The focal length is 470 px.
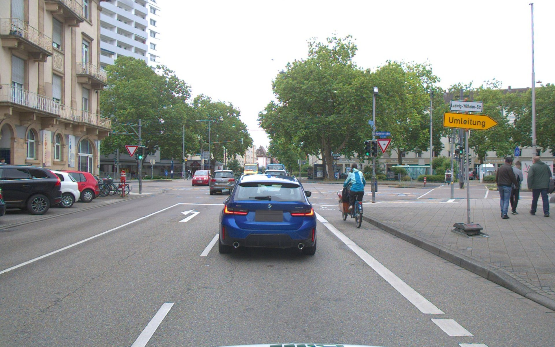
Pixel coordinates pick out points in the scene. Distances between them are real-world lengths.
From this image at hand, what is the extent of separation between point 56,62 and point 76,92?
3.68 m

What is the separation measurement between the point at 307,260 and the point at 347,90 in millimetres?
56542

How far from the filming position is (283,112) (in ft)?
231

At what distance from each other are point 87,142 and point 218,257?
109 ft

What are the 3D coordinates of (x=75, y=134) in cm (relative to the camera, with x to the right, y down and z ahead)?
(-1527, -256, 3447)

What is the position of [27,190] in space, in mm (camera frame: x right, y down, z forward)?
(-8983, 673, 16491)

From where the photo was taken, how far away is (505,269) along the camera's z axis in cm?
704

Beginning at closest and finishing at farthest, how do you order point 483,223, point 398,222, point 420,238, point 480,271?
point 480,271, point 420,238, point 483,223, point 398,222

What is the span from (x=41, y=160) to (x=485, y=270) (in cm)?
2890

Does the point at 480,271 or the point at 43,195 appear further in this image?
the point at 43,195

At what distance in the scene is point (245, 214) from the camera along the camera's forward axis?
25.6 feet

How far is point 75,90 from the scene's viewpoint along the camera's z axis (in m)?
34.7

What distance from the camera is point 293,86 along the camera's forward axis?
2582 inches

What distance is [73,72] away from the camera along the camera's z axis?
113 ft

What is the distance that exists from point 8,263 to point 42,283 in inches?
80.8

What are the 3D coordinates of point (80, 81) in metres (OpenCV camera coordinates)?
(-15.23, -6.40, 35.28)

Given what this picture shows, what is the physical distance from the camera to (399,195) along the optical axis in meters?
30.7

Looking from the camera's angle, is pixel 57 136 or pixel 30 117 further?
pixel 57 136

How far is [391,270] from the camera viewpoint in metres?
7.45

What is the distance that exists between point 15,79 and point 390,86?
165 ft

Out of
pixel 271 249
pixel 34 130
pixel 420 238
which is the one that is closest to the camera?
pixel 271 249

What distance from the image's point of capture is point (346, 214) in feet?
49.9
